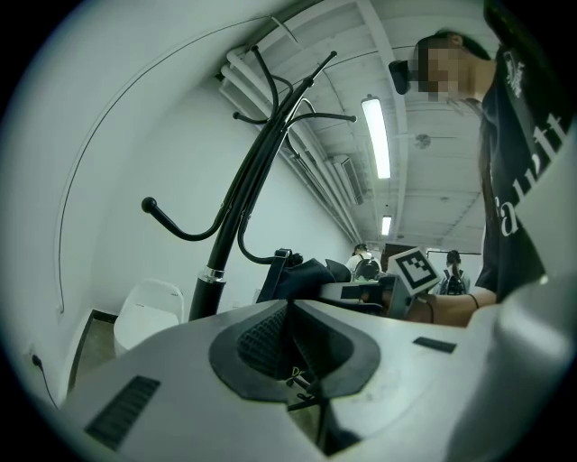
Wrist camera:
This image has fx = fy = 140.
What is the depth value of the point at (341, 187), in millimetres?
2473 millimetres.
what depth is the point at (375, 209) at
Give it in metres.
I'd say 2.858 metres.
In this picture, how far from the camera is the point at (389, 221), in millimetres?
Close to 2804 millimetres.
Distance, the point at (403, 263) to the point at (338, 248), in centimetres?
Around 412.5 centimetres.
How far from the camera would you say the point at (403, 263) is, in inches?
Looks like 6.7 inches.
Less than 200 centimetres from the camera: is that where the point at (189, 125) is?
yep
